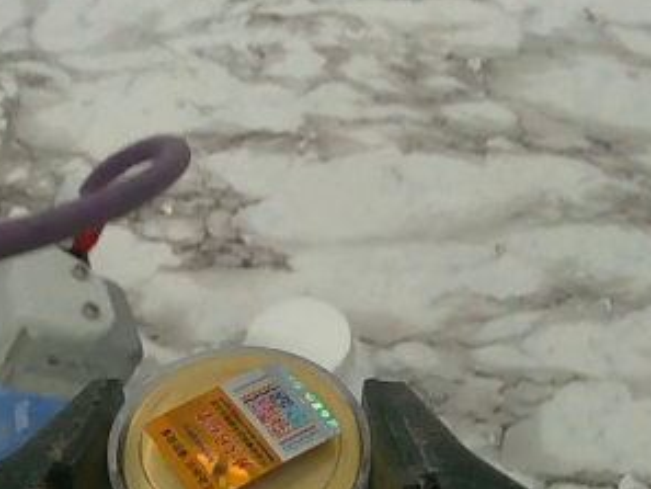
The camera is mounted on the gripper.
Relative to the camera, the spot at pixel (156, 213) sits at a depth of 48.6 cm.
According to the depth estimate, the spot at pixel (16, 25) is 64.9 cm from the camera.
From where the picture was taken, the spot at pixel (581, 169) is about 45.9 cm away.
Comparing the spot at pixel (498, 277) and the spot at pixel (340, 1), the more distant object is the spot at pixel (340, 1).
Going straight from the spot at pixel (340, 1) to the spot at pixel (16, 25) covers 24.8 cm.
